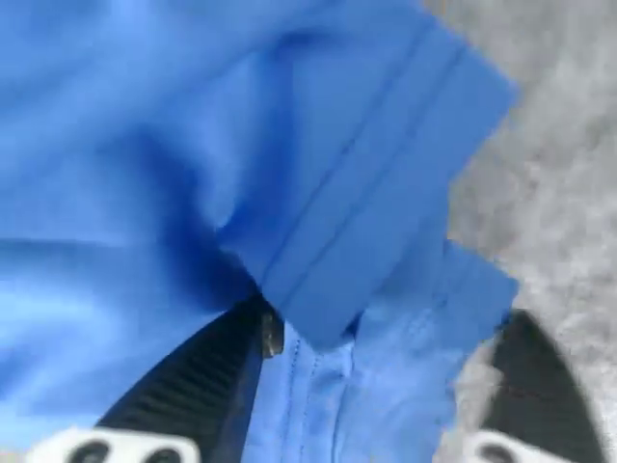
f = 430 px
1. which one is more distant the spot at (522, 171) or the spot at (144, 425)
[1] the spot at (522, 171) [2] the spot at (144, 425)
1
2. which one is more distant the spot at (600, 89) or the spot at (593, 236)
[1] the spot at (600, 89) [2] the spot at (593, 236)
2
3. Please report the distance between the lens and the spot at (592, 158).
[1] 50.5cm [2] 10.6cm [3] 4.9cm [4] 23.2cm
2
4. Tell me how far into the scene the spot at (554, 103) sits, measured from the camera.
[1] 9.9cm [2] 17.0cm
1
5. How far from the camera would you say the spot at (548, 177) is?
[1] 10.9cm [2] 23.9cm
1
